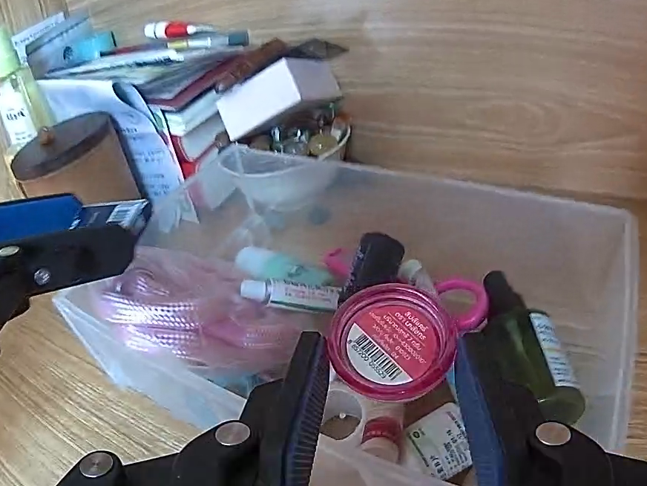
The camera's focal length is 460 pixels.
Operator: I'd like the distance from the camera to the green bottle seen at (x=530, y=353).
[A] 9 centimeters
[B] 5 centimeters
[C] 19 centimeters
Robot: [C]
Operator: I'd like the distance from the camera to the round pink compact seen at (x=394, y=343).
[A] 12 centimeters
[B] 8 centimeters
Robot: [A]
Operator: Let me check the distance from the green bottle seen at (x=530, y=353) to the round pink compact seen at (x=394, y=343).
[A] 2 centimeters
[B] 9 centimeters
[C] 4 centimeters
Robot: [B]
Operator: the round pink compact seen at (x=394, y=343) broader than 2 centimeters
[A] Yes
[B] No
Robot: [A]
